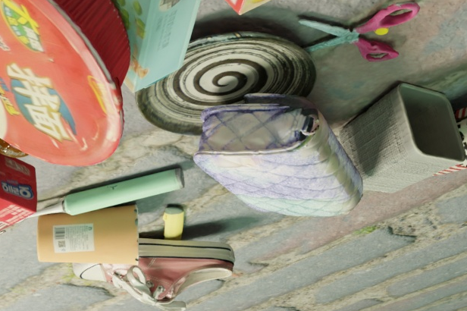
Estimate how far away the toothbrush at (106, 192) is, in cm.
84.2
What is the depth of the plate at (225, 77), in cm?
67.9
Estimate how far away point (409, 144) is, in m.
0.769
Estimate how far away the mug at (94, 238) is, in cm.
88.6
